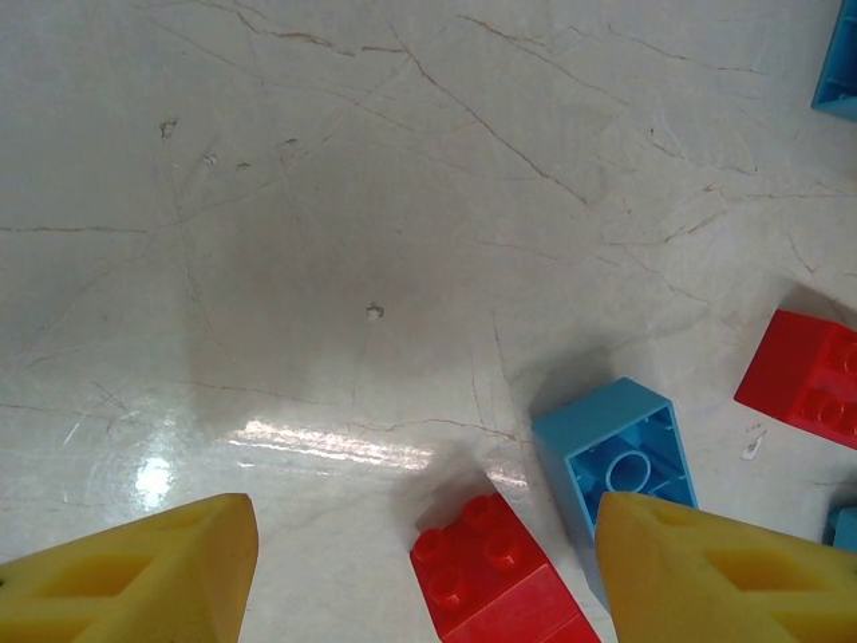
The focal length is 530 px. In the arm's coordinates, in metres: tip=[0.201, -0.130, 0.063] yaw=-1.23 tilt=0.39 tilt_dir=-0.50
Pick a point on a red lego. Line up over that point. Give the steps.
Red lego: at (502, 575)
Where the gripper would land: (370, 423)
Error right in the image ~ 0.025 m
Error up in the image ~ -0.031 m
Image right, in the arm's axes = (cos(yaw), sin(yaw)) = (cos(-1.23), sin(-1.23)) = (0.334, -0.942)
Image up, in the arm's axes = (-sin(yaw), cos(yaw)) = (0.942, 0.334)
Move = error right * image right + error up * image up = 0.025 * (0.334, -0.942) + (-0.031) * (0.942, 0.334) = (-0.021, -0.034) m
New position = tip + move = (0.201, -0.130) + (-0.021, -0.034) = (0.180, -0.164) m
Distance to move = sqrt((-0.021)**2 + (-0.034)**2) = 0.040 m
Lined up before moving (within 0.02 m)? 0.040 >= 0.02, so no
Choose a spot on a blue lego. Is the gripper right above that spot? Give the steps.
Blue lego: at (619, 460)
Where the gripper would land: (370, 423)
Error right in the image ~ 0.059 m
Error up in the image ~ -0.008 m
Image right, in the arm's axes = (cos(yaw), sin(yaw)) = (cos(-1.23), sin(-1.23)) = (0.334, -0.942)
Image up, in the arm's axes = (-sin(yaw), cos(yaw)) = (0.942, 0.334)
Move = error right * image right + error up * image up = 0.059 * (0.334, -0.942) + (-0.008) * (0.942, 0.334) = (0.012, -0.058) m
New position = tip + move = (0.201, -0.130) + (0.012, -0.058) = (0.213, -0.188) m
Distance to move = sqrt(0.012**2 + (-0.058)**2) = 0.059 m
Lined up (within 0.02 m)? 0.059 >= 0.02, so no
